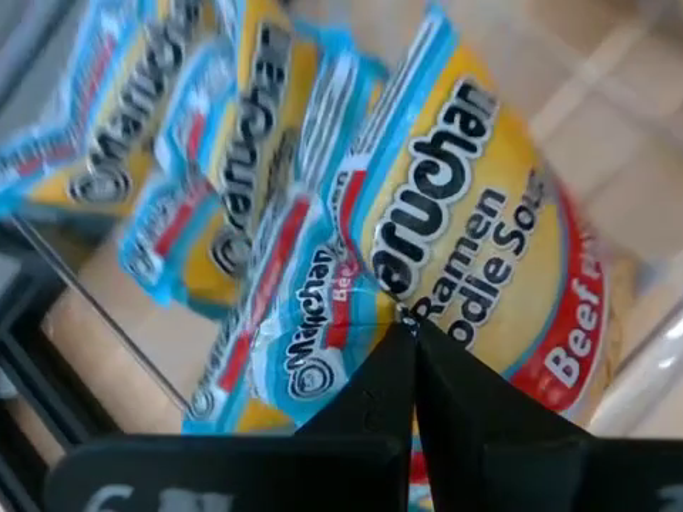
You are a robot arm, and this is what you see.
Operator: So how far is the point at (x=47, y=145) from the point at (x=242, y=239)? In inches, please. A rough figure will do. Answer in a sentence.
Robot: The point at (x=242, y=239) lies at a distance from the point at (x=47, y=145) of about 3 inches.
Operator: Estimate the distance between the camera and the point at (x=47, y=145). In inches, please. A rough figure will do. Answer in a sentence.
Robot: The photo places the point at (x=47, y=145) at a depth of 7 inches.
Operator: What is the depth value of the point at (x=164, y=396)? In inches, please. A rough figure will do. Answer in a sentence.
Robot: The camera sees the point at (x=164, y=396) at a depth of 11 inches.
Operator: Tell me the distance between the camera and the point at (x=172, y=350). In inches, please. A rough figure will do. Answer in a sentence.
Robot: The point at (x=172, y=350) is at a depth of 11 inches.
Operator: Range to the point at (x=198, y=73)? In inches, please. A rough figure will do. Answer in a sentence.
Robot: Looking through the camera, the point at (x=198, y=73) is about 6 inches away.
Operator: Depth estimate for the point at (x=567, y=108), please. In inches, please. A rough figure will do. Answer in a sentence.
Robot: Measured from the camera, the point at (x=567, y=108) is 8 inches away.
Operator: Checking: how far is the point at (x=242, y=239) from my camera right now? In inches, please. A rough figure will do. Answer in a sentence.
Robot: The photo places the point at (x=242, y=239) at a depth of 6 inches.
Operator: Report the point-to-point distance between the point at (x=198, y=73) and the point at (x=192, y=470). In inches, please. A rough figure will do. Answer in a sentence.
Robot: Measured point to point, the point at (x=198, y=73) and the point at (x=192, y=470) are 6 inches apart.
